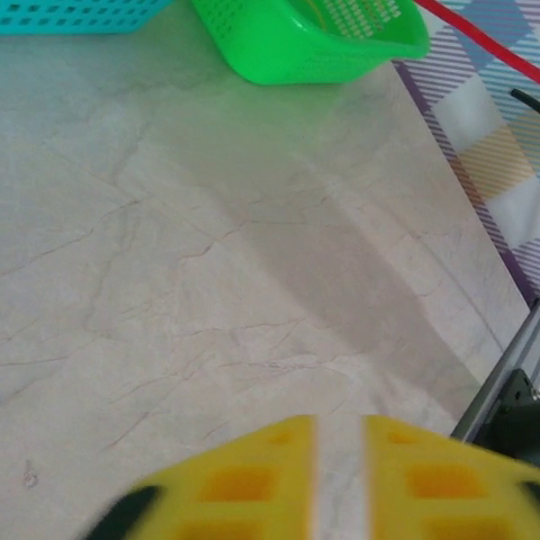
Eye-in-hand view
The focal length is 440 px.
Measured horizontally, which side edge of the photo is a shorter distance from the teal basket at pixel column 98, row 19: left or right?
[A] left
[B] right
A

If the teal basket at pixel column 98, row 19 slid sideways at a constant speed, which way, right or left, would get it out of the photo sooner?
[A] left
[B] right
A

